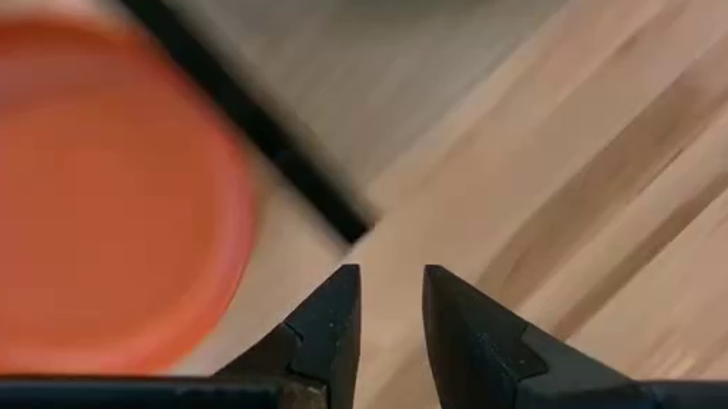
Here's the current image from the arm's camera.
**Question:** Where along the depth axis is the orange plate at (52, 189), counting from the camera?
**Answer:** 0.248 m, roughly.

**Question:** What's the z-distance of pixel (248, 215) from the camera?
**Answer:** Estimated at 0.270 m.

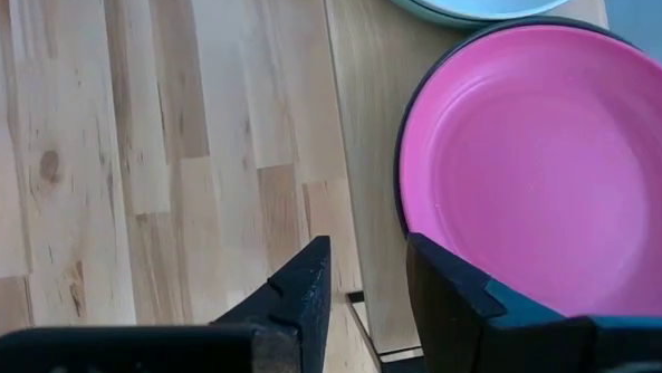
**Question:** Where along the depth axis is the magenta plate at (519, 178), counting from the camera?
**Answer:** 0.222 m, roughly.

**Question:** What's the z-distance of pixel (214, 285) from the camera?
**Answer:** Estimated at 0.359 m.

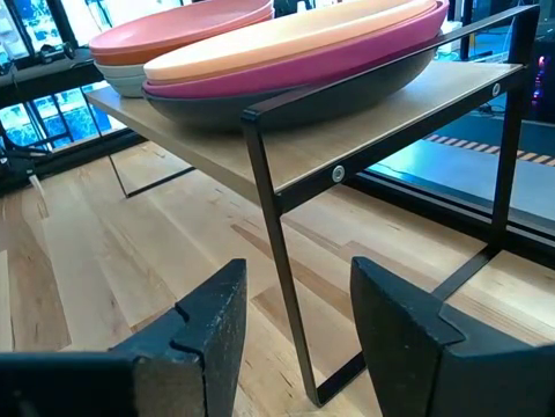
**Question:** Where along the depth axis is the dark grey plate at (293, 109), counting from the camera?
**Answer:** 0.166 m, roughly.

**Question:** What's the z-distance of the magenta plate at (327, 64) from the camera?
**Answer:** Estimated at 0.175 m.

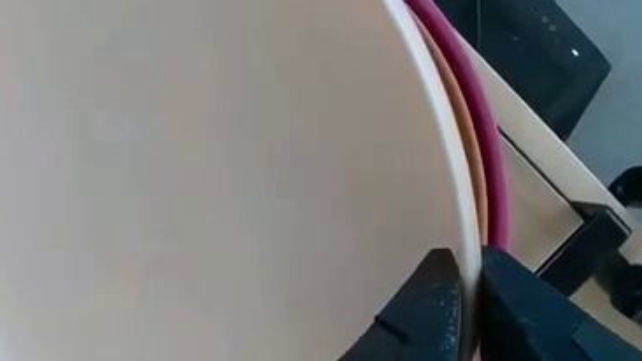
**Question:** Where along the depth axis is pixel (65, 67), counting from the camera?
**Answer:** 0.153 m, roughly.

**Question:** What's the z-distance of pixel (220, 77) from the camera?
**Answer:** Estimated at 0.135 m.

